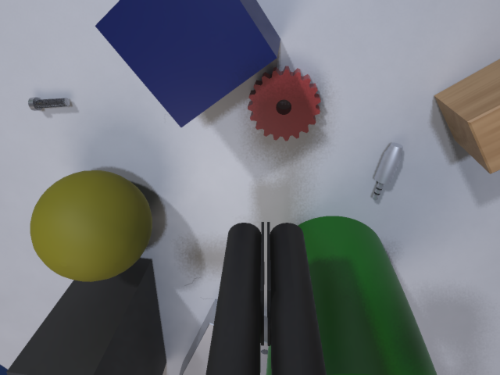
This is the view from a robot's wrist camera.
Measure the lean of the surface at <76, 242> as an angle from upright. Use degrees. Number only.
66
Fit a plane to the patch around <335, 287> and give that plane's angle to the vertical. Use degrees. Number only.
1
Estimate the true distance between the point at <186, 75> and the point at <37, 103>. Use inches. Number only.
4.6
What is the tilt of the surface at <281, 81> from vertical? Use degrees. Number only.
90
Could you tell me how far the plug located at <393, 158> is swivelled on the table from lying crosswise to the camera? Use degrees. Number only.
82
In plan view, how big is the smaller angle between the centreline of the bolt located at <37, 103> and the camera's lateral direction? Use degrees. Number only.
5
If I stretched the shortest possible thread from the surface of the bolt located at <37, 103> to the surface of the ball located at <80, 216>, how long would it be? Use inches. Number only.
1.5
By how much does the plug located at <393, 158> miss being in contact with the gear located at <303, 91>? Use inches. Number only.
1.8
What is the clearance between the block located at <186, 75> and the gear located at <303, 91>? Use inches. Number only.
0.3
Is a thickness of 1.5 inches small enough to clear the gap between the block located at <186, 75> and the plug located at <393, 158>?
Yep.
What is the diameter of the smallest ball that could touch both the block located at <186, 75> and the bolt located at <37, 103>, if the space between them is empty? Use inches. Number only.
2.7
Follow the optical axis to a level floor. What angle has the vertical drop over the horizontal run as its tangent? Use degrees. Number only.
58
